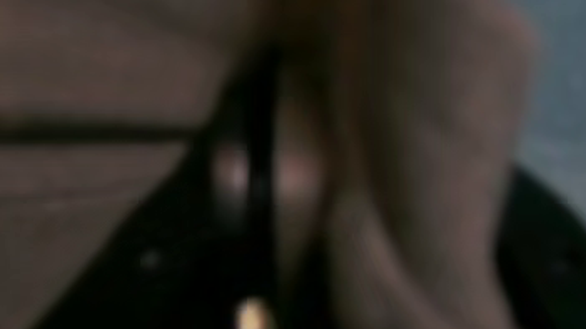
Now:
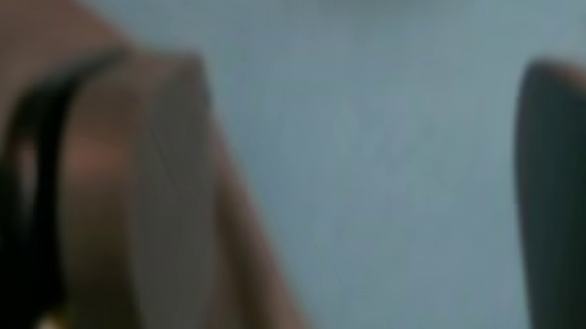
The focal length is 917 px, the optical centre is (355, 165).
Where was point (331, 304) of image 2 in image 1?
out of view
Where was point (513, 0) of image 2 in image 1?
out of view
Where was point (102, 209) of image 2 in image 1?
moved
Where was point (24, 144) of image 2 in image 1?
on the gripper
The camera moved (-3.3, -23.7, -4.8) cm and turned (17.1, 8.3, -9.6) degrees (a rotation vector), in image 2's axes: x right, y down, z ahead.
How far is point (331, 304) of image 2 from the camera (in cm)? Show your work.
In image 1: out of view, so can't triangulate
Depth ≈ 21.2 cm
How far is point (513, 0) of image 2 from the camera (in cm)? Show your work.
In image 1: out of view, so can't triangulate
Depth ≈ 22.1 cm
